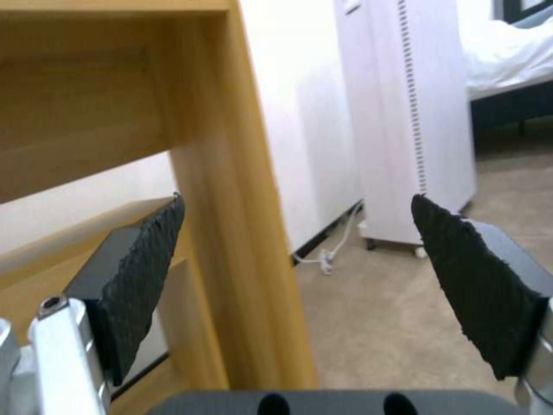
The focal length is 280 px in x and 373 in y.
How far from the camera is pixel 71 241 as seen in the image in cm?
44.1

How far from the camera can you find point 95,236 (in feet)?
1.44

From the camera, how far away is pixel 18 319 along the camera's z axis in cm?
38.1

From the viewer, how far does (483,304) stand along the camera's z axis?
0.09 metres

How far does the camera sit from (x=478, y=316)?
0.09 metres

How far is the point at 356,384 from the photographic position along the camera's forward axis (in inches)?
27.96

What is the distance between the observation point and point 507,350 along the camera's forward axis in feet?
0.25

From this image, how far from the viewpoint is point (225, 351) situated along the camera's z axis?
0.62 meters
